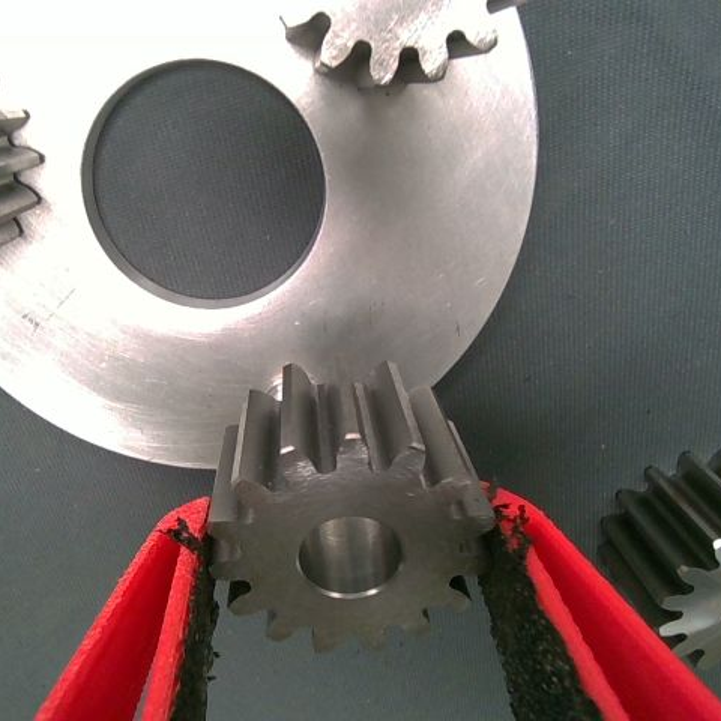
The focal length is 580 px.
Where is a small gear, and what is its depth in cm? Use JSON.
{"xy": [331, 488], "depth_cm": 7.8}
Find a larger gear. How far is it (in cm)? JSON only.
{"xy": [684, 549], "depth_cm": 14.2}
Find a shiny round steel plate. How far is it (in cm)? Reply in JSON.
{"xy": [143, 368], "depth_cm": 13.6}
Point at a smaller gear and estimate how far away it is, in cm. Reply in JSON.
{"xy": [427, 30], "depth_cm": 8.3}
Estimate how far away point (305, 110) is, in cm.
11.4
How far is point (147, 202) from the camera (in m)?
0.126
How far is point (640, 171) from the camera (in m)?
0.125
